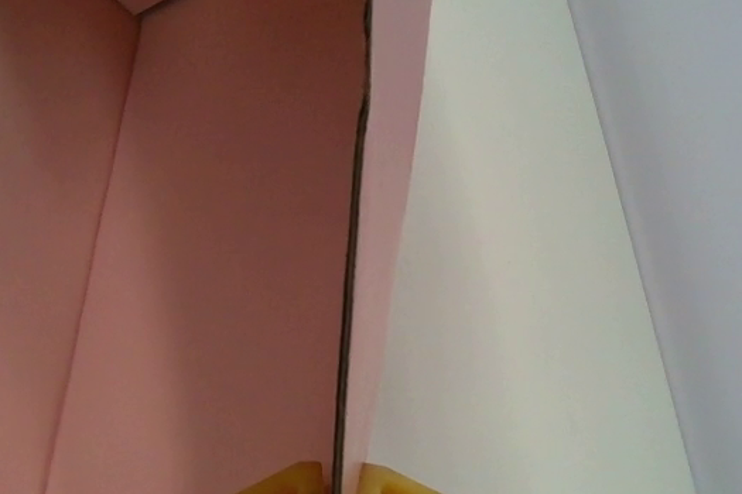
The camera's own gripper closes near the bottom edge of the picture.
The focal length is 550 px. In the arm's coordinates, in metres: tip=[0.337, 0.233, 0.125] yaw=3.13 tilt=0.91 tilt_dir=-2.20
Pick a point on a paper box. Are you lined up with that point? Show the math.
Paper box: pixel (144, 144)
Going straight down, the gripper lands at: (188, 463)
Error right in the image ≈ -0.010 m
Error up in the image ≈ 0.099 m
Image right, in the arm's axes = (cos(yaw), sin(yaw)) = (cos(3.13), sin(3.13)) = (-1.000, 0.012)
Image up, in the arm's axes = (-sin(yaw), cos(yaw)) = (-0.012, -1.000)
Move = error right × image right + error up × image up = -0.010 × (-1.000, 0.012) + 0.099 × (-0.012, -1.000) = (0.009, -0.099) m
New position = tip + move = (0.337, 0.233) + (0.009, -0.099) = (0.346, 0.134) m
Distance to move = √(0.009² + (-0.099)²) = 0.099 m
Lined up (within 0.02 m)? 0.099 ≥ 0.02, so no
